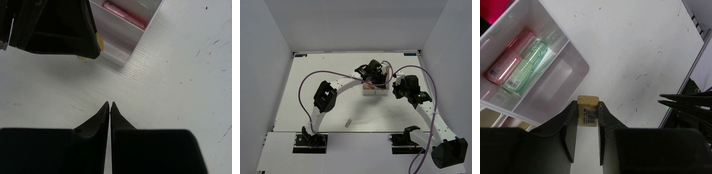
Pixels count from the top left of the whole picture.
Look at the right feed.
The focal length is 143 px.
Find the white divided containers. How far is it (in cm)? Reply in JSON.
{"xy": [553, 87], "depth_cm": 23.6}
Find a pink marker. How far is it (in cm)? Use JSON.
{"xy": [509, 60], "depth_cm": 18.7}
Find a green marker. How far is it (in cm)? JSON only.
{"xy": [525, 66], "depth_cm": 19.9}
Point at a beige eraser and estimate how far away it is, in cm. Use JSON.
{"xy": [588, 111], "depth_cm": 14.1}
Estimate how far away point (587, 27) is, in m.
0.252
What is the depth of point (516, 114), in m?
0.138
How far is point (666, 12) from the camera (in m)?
0.334
